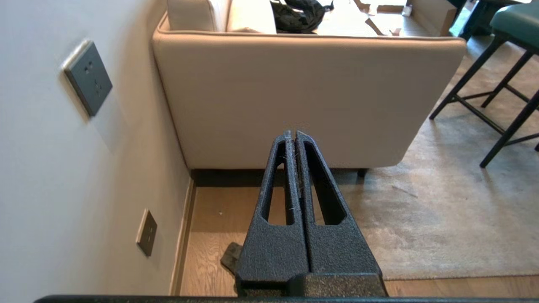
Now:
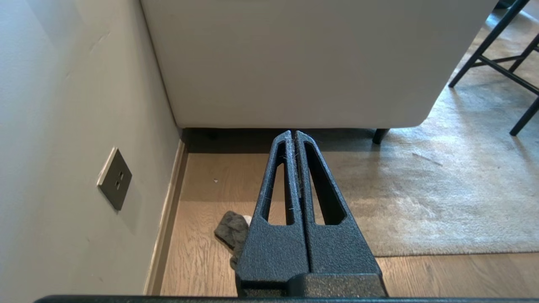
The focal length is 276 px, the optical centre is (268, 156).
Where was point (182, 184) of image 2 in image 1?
[192, 216]
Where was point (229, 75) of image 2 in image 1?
[232, 132]
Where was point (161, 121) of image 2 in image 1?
[176, 170]
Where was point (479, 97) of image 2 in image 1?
[456, 129]
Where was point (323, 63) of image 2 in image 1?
[311, 123]
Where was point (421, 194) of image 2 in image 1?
[397, 225]
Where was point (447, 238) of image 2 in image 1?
[416, 265]
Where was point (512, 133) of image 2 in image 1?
[481, 165]
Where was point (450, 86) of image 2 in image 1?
[431, 118]
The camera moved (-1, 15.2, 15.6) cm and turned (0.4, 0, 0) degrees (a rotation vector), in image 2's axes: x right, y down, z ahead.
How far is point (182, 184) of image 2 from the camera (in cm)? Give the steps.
In image 1: (192, 216)
Lens distortion: small
Without the rotation = (192, 216) rotated by (-0.4, 0, 0) degrees = (192, 218)
Shift in y = 218 - 184 = 34 px
Pixels from centre = 218 - 156 = 62 px
Depth = (focal length * move down - pixels from centre * move ahead) / shift = (276 * 15.2 - 62 * 15.6) / 34 = (4195.2 - 967.2) / 34 = 3228 / 34 = 94.9 cm
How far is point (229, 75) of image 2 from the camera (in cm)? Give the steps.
In image 1: (232, 132)
Lens distortion: small
Without the rotation = (232, 132) rotated by (-0.4, 0, 0) degrees = (232, 134)
Shift in y = 134 - 75 = 59 px
Pixels from centre = 134 - 156 = -22 px
Depth = (focal length * move down - pixels from centre * move ahead) / shift = (276 * 15.2 - (-22) * 15.6) / 59 = (4195.2 - (-343.2)) / 59 = 4538.4 / 59 = 76.9 cm
